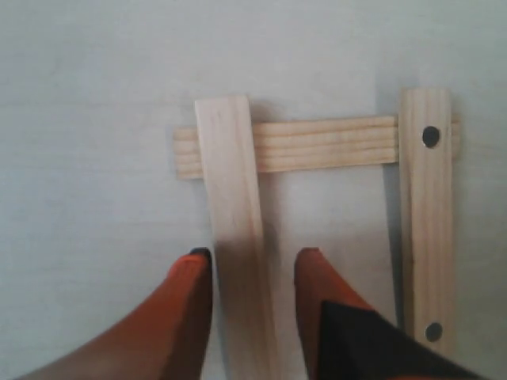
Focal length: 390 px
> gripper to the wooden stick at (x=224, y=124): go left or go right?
Left.
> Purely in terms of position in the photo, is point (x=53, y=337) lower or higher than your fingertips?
In the photo, point (x=53, y=337) appears lower than the fingertips.
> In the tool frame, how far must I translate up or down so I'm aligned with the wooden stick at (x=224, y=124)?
You'd move 2 inches up.
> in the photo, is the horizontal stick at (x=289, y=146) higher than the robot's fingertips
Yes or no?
Yes.
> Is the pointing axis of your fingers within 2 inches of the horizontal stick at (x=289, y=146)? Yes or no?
Yes.
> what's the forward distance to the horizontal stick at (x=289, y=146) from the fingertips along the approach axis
Approximately 1 inch.
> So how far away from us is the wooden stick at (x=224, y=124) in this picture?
Approximately 5 inches.
